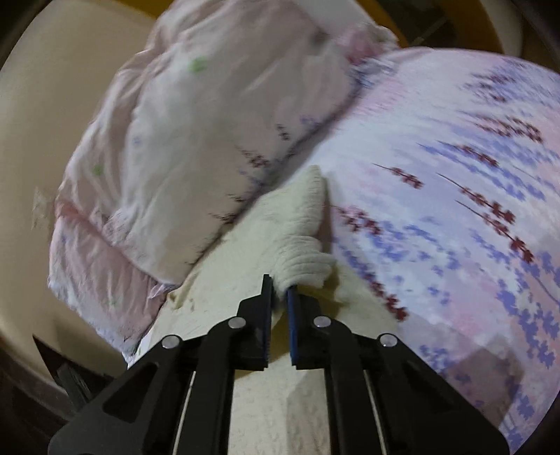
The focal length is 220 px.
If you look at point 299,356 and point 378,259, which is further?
point 378,259

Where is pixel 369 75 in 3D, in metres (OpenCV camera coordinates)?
(0.148, -0.253, 0.264)

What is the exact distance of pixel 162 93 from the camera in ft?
0.673

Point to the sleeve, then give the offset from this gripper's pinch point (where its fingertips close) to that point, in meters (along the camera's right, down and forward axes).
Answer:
(301, 224), offset (0.016, -0.040, 0.036)

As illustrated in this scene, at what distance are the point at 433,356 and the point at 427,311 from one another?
0.084ft

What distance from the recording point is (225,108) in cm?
22.0

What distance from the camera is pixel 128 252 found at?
1.106 ft

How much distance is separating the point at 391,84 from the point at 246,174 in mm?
250

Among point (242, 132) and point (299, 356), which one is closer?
point (299, 356)

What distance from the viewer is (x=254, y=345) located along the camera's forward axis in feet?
0.232

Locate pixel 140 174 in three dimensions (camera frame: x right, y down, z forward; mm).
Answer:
(-198, -78, 254)

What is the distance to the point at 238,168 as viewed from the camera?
0.896 feet

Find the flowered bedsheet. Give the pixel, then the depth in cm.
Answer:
(455, 193), 10.5 cm

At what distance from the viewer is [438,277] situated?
9.3cm

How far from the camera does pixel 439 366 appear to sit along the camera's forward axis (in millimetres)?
67

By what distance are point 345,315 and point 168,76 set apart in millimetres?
319

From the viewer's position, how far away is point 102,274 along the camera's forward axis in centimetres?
36.1

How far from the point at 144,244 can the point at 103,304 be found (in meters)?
0.267

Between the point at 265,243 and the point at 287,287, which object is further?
the point at 265,243
